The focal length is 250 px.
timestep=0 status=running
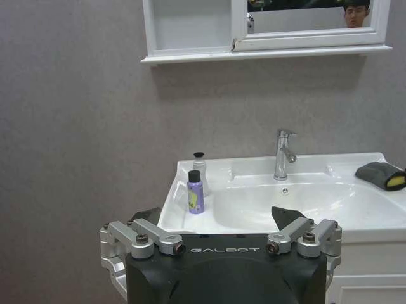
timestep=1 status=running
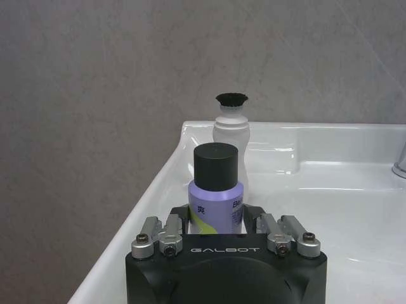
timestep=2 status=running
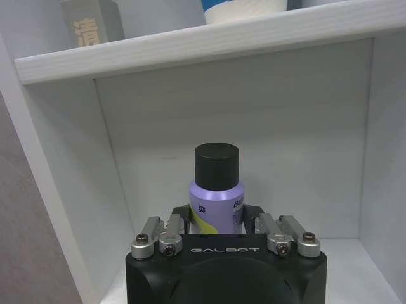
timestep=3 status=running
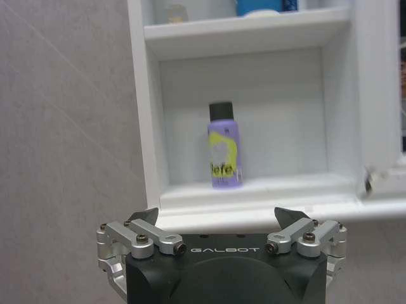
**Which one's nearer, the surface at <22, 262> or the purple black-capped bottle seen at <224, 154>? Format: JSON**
{"result": "purple black-capped bottle seen at <224, 154>"}

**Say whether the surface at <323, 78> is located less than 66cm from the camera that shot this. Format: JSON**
{"result": true}

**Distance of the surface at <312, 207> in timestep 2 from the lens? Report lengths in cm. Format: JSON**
{"result_cm": 26}

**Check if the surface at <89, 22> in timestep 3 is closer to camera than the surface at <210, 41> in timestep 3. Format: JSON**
{"result": false}

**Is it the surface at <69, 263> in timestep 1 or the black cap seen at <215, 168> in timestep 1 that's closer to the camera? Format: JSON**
{"result": "black cap seen at <215, 168> in timestep 1"}

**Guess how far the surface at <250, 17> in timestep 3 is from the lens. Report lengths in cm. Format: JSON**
{"result_cm": 29}

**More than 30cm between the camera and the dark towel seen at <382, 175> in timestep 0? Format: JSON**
{"result": true}

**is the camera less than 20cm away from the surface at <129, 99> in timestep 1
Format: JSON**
{"result": false}

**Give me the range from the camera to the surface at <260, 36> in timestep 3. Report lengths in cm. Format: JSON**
{"result_cm": 32}

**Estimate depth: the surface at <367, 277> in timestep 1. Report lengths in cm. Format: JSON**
{"result_cm": 35}

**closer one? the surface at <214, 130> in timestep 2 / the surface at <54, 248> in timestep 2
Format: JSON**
{"result": "surface at <214, 130> in timestep 2"}

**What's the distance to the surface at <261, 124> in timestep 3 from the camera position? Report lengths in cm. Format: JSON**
{"result_cm": 39}

